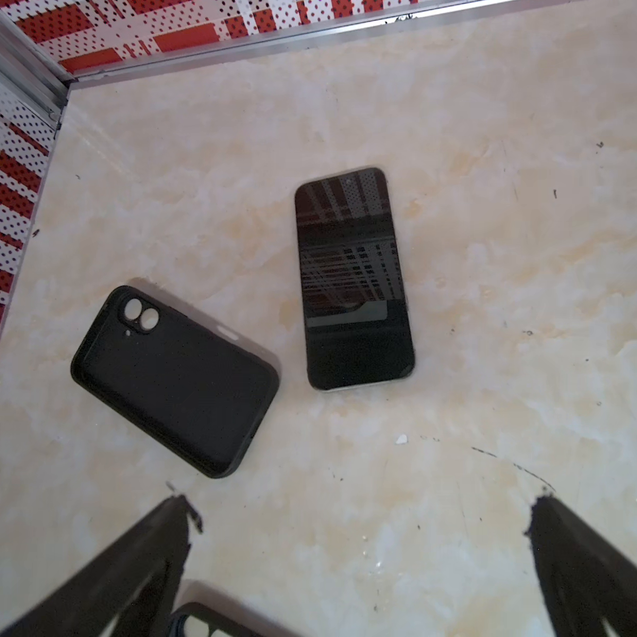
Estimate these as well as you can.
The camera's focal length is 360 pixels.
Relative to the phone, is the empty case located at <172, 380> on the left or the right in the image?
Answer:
left
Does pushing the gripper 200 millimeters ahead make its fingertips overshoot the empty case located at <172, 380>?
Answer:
yes
